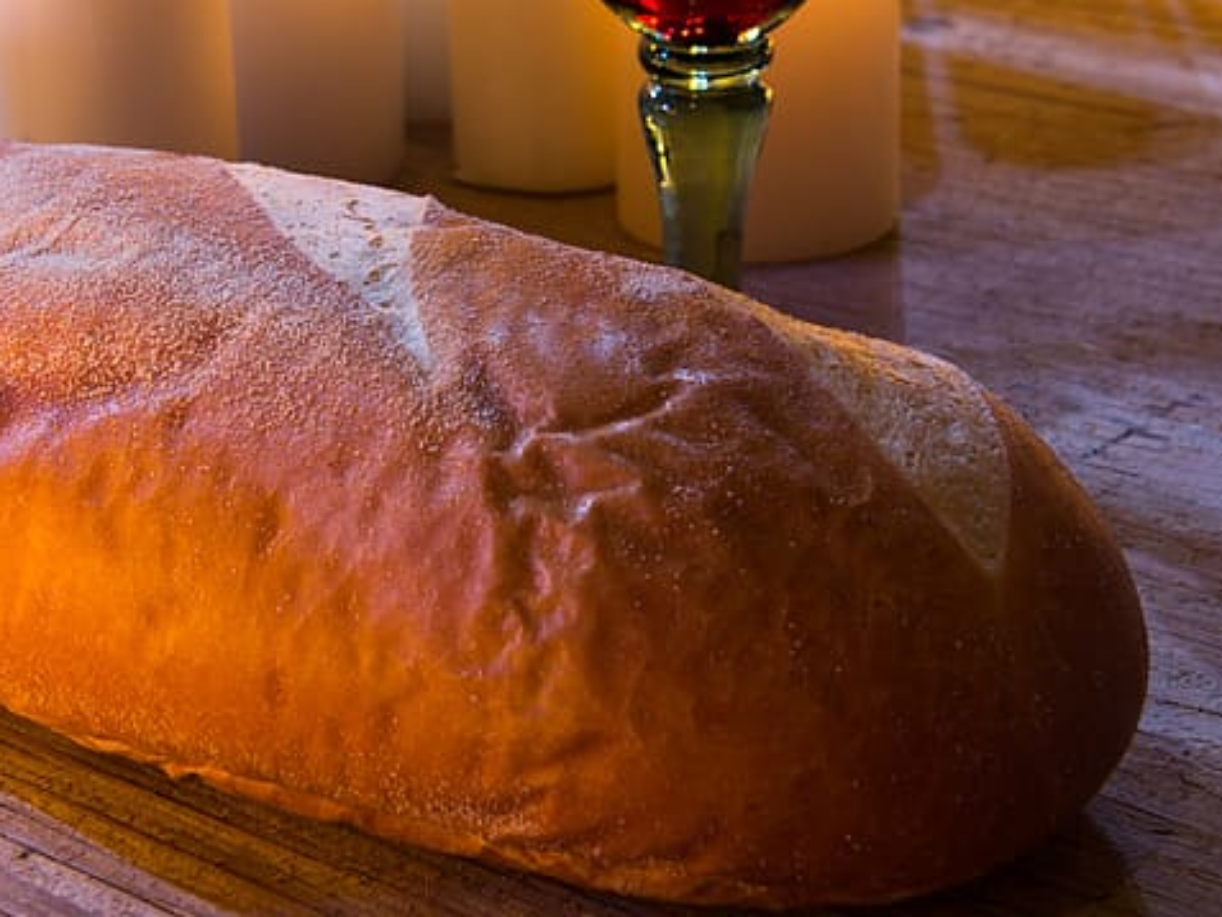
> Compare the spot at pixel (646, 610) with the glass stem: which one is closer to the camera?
spot at pixel (646, 610)
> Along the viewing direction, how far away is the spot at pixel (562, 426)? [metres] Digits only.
0.646
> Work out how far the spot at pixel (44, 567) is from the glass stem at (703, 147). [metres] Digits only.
0.161
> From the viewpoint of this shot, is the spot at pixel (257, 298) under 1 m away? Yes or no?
yes
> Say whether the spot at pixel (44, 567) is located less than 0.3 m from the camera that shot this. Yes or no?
no
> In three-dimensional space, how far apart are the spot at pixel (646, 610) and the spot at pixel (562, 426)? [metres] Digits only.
0.037
